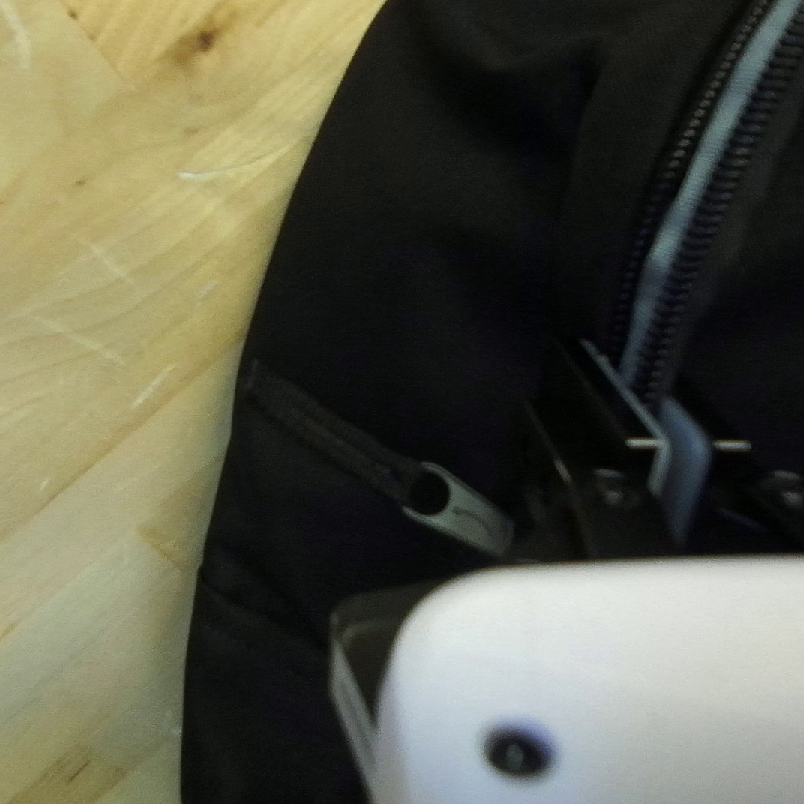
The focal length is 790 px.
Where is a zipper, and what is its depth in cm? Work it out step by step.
Pixel: (691, 192)
Edges: (660, 166), (734, 197)
Span in the image = √((734 - 660)² + (197 - 166)²) = 80 px
True span ≈ 1.3 cm
Distance = focal length · true span / span in the image = 790 · 1.3 / 80 = 12.8 cm
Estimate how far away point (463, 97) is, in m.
0.203
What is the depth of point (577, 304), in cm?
15.5
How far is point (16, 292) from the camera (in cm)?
24.5
